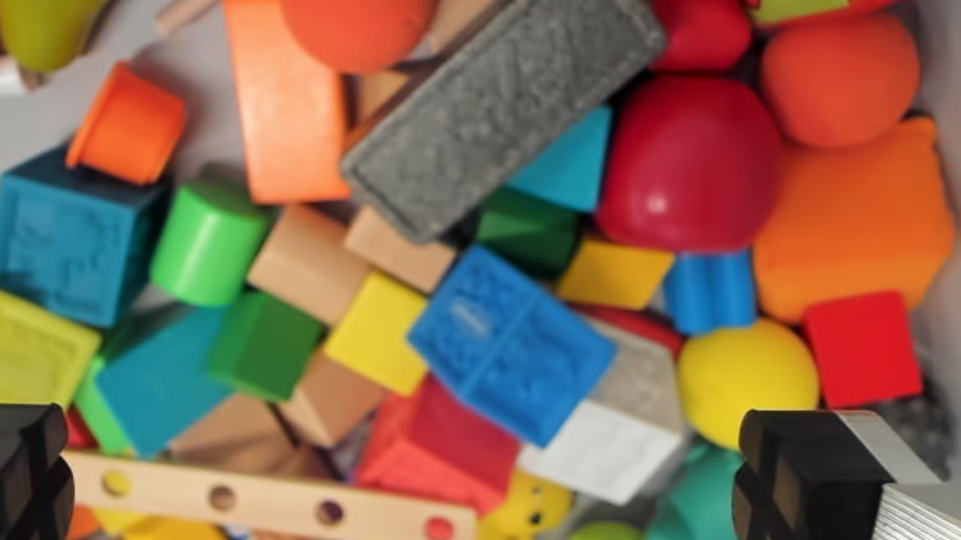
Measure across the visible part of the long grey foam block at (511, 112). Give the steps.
Actual span ≈ 5.0 cm
Opposite edges: (457, 48), (542, 150)
Span in pixels = √((542 - 457)² + (150 - 48)²) = 133 px
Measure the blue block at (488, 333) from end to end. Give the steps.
Actual span ≈ 7.2 cm
Opposite edges: (436, 294), (577, 402)
Span in pixels = √((577 - 436)² + (402 - 294)²) = 178 px
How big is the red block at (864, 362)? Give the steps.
Actual span ≈ 4.6 cm
Opposite edges: (852, 298), (872, 401)
Span in pixels = √((872 - 852)² + (401 - 298)²) = 105 px
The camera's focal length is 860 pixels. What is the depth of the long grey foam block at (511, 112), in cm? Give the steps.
Distance = focal length · actual span / span in pixels = 860 · 5.0 / 133 = 32.3 cm
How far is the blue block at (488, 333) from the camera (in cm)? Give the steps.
Distance = focal length · actual span / span in pixels = 860 · 7.2 / 178 = 34.8 cm
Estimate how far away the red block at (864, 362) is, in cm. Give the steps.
Distance = focal length · actual span / span in pixels = 860 · 4.6 / 105 = 37.7 cm
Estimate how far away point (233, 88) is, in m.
0.381
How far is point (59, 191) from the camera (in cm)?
33.7
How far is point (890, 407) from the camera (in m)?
0.385
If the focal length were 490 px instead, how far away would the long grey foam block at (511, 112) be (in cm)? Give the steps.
Distance = focal length · actual span / span in pixels = 490 · 5.0 / 133 = 18.4 cm
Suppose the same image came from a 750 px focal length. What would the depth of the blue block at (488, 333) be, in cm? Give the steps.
Distance = focal length · actual span / span in pixels = 750 · 7.2 / 178 = 30.3 cm
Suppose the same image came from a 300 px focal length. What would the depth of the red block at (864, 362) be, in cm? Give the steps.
Distance = focal length · actual span / span in pixels = 300 · 4.6 / 105 = 13.1 cm
